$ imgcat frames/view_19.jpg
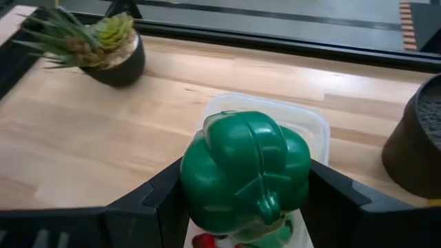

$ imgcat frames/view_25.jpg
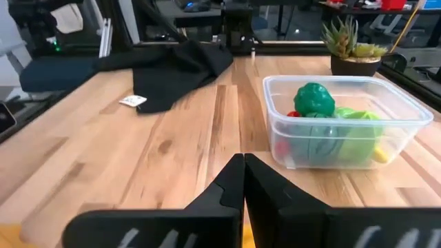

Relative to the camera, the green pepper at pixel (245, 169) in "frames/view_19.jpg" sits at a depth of 67 mm.
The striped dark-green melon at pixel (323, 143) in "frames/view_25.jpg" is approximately 52 mm in width.
